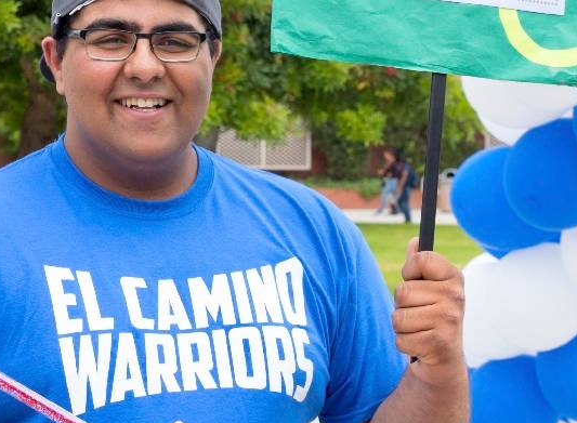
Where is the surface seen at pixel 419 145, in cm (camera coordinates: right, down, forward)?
(322, -163, 3436)

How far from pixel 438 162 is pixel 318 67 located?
275 inches

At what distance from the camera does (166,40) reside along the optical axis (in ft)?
6.90

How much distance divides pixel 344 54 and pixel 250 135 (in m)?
6.56

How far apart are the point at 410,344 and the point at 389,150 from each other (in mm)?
29277

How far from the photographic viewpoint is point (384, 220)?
97.0ft

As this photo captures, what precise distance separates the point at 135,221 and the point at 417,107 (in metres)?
8.54

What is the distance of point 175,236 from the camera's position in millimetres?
2083

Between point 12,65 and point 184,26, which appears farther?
point 12,65

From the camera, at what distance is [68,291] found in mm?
1960

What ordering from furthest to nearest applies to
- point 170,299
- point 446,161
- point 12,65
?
point 446,161 → point 12,65 → point 170,299

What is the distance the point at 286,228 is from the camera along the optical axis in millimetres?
2208

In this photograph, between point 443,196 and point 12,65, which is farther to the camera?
point 443,196

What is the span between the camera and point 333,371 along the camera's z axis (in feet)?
7.47

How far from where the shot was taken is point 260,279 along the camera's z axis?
82.6 inches

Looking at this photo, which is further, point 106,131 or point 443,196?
point 443,196

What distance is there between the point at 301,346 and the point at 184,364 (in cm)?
21

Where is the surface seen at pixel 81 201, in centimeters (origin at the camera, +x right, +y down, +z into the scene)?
(-31, -1, 208)

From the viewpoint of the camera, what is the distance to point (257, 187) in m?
2.26

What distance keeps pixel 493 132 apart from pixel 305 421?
268 centimetres

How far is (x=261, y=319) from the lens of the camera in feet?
6.77

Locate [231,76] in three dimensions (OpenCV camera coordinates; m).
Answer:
(-0.35, -0.82, 8.41)

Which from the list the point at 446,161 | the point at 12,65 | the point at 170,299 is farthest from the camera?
the point at 446,161
